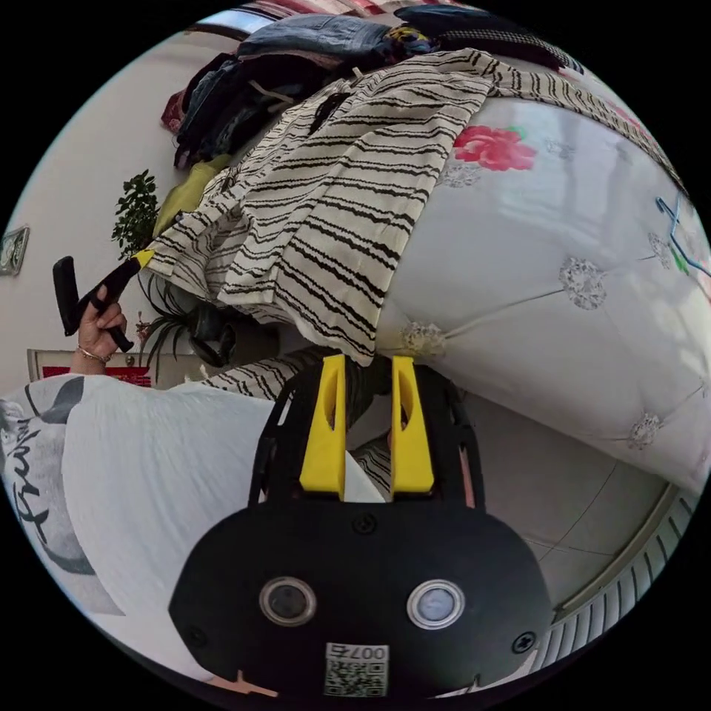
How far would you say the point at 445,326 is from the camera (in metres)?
0.122

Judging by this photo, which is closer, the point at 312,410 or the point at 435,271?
the point at 312,410

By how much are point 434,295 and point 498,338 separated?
0.047 meters

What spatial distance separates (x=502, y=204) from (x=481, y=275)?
0.197 feet

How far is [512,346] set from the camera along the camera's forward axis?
10.0cm

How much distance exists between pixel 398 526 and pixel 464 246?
144mm

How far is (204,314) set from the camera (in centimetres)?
120.4

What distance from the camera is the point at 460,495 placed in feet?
0.172

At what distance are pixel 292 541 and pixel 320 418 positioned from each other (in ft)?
0.151

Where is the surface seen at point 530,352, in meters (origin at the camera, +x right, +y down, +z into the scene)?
(0.099, -0.005, 0.094)

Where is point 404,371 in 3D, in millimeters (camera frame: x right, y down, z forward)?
(23, 5, 99)

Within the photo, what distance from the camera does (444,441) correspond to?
0.224 ft

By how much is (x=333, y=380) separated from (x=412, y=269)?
87 millimetres

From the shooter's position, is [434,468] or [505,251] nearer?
[434,468]

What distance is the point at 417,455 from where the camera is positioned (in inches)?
2.56

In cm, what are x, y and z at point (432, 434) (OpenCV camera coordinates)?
(2.8, 2.7, 7.1)

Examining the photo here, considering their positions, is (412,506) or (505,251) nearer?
(412,506)

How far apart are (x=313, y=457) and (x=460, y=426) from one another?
0.185ft

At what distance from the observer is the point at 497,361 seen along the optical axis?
0.359ft

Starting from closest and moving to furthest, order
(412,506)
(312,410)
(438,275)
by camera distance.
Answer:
(412,506), (312,410), (438,275)

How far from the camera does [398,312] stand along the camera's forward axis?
0.447 feet

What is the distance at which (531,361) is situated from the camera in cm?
9.5

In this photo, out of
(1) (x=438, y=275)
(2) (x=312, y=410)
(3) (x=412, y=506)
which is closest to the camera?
(3) (x=412, y=506)
